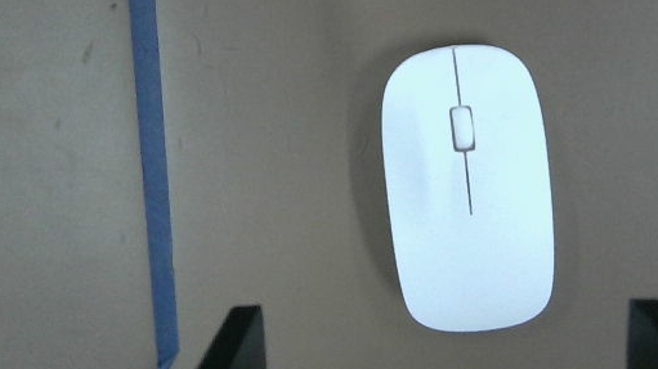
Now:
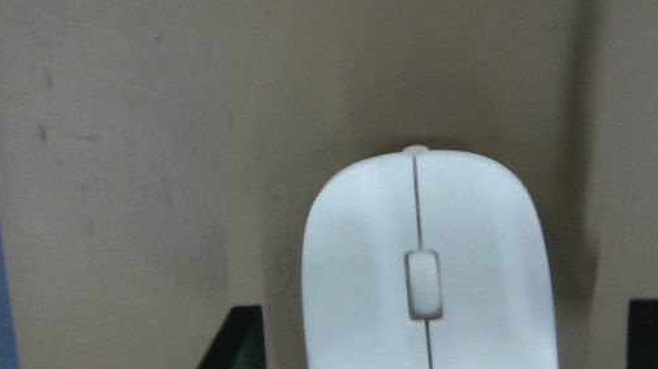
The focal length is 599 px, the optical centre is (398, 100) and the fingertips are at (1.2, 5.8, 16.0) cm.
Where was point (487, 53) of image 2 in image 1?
out of view
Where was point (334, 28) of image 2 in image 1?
out of view
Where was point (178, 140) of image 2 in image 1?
[292, 47]
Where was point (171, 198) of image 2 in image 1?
[285, 87]
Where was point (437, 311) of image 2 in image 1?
[471, 144]
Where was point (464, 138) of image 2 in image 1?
[485, 39]
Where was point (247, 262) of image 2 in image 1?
[338, 132]
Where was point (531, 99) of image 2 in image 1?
[528, 11]
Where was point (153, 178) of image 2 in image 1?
[274, 73]
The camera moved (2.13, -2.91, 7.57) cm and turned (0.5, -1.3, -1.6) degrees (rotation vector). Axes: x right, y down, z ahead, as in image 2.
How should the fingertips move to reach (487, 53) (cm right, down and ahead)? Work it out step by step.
Same point in image 1: out of view, so can't triangulate
Depth ≈ 14.2 cm
Right of the camera = (x - centre x) * depth / focal length = (487 - 398) * 14.2 / 599 = 2.1 cm
Down from the camera = (y - centre y) * depth / focal length = (53 - 100) * 14.2 / 599 = -1.1 cm
Offset = (right, down, depth) - fingertips = (2.1, -1.1, 14.2) - (1.2, 5.8, 16.0) = (0.9, -6.9, -1.8) cm
Is that point where the fingertips would close? no
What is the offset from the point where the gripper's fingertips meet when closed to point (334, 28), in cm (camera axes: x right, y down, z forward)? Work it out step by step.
Same point in image 1: out of view, so can't triangulate
Depth ≈ 14.3 cm
Right of the camera = (x - centre x) * depth / focal length = (334 - 398) * 14.3 / 599 = -1.5 cm
Down from the camera = (y - centre y) * depth / focal length = (28 - 100) * 14.3 / 599 = -1.7 cm
Offset = (right, down, depth) - fingertips = (-1.5, -1.7, 14.3) - (1.2, 5.8, 16.0) = (-2.7, -7.5, -1.7) cm
Is that point where the fingertips would close? no
